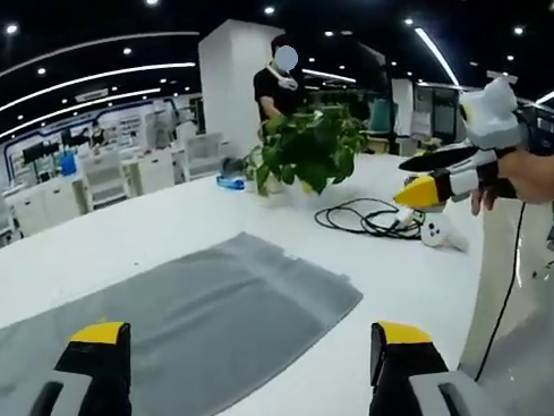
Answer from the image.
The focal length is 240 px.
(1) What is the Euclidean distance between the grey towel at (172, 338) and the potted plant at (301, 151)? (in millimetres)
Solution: 554
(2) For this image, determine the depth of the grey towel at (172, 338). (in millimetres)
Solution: 290
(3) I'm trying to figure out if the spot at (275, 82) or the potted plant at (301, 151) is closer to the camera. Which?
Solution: potted plant at (301, 151)
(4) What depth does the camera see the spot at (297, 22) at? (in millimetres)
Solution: 3080
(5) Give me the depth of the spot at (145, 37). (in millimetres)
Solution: 2924
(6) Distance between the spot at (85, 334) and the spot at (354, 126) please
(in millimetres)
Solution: 763
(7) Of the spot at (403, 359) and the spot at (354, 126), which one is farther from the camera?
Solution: spot at (354, 126)
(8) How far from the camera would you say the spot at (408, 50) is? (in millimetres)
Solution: 3518
